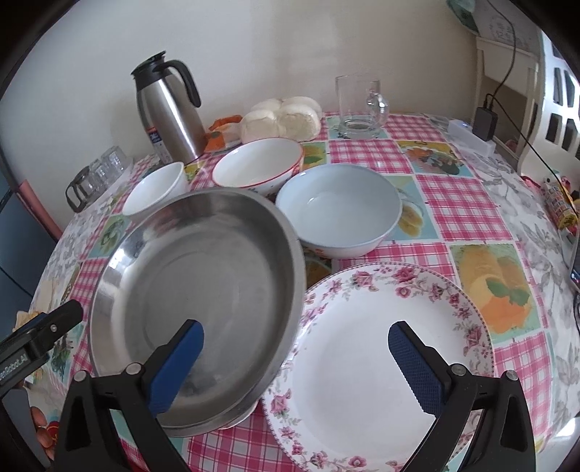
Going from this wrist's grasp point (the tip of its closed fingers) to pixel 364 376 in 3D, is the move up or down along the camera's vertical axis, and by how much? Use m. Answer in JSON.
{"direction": "down", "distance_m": 0.056}

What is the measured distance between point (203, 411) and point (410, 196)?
0.310 metres

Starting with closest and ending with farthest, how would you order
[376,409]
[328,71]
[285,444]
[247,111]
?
[285,444]
[376,409]
[328,71]
[247,111]

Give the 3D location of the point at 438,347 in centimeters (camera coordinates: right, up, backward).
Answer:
(11.9, -7.5, -14.4)

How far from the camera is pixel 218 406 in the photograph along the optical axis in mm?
119

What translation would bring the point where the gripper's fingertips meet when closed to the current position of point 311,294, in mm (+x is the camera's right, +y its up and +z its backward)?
(12, 7, -41)

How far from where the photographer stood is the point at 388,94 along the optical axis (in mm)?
430

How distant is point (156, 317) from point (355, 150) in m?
0.358

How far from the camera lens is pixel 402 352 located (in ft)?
0.283

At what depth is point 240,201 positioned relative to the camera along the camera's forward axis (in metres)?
0.204

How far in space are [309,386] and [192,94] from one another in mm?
482

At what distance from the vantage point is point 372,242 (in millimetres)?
157

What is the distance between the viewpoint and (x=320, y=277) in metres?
0.210

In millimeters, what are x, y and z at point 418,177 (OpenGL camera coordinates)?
(179, 113, -270)

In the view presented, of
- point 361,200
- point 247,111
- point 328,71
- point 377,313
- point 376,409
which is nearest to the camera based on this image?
point 376,409

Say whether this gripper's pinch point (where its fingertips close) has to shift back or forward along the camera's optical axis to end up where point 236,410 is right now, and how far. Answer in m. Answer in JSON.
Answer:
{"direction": "back", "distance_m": 0.026}

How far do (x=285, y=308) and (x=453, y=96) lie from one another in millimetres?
698

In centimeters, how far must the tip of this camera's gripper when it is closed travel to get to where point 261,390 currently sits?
4.9

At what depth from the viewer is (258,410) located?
5.79 inches

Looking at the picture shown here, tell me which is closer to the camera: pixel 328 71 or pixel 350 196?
pixel 350 196

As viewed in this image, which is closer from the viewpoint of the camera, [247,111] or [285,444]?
[285,444]

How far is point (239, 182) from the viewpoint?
276 millimetres

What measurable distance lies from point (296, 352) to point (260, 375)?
50mm

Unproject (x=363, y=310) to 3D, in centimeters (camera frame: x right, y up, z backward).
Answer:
(5.8, -4.5, -17.6)

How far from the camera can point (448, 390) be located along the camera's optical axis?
0.053m

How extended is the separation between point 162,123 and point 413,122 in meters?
0.539
